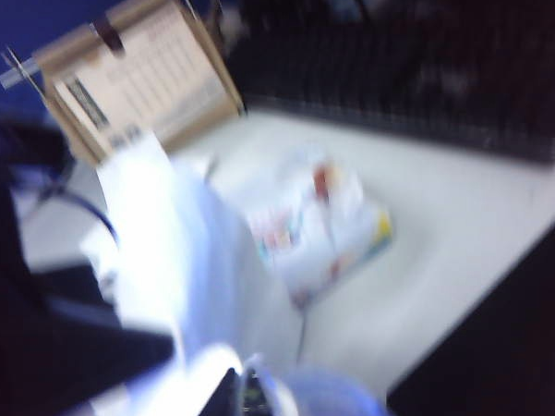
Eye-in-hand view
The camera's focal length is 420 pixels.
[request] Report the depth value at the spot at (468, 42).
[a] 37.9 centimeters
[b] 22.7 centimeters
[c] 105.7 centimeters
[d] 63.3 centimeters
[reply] a
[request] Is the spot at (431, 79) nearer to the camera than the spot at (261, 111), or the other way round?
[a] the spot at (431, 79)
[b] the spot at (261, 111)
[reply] a
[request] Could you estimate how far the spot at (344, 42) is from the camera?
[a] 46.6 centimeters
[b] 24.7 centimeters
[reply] a
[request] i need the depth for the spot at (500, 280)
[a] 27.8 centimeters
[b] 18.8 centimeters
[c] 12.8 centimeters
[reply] a
